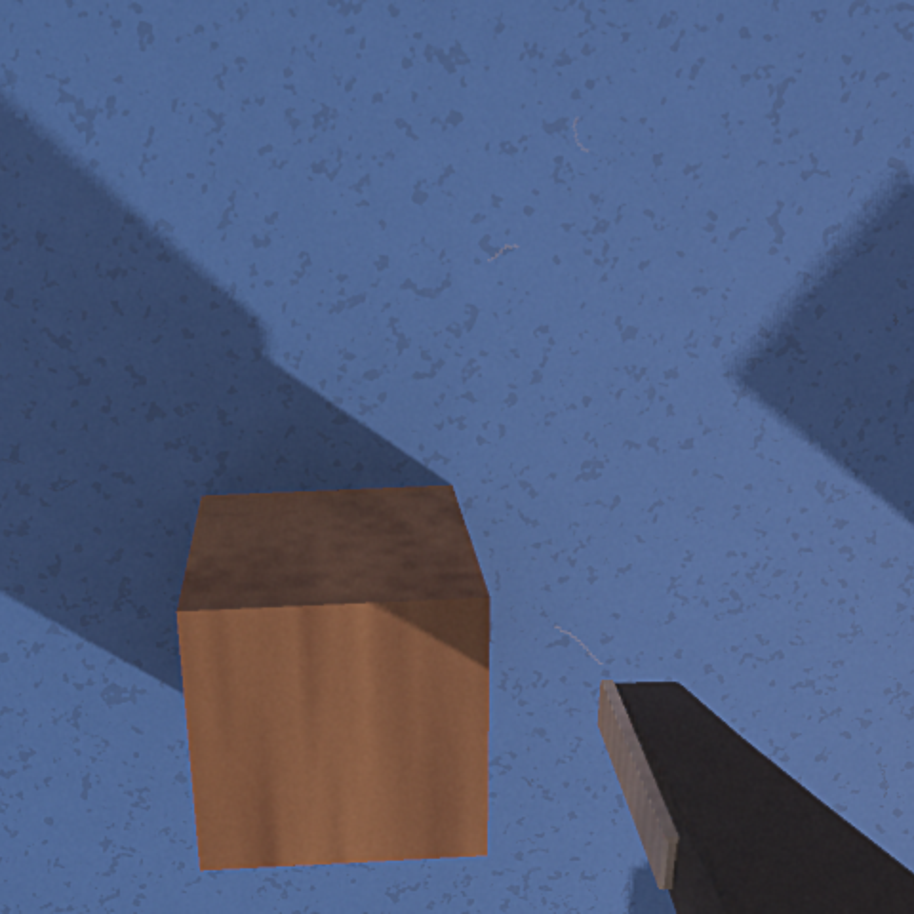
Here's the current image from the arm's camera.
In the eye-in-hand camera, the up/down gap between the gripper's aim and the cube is 0.6 cm up.
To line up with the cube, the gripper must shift right.
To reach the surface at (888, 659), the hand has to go right.
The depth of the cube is 11.6 cm.
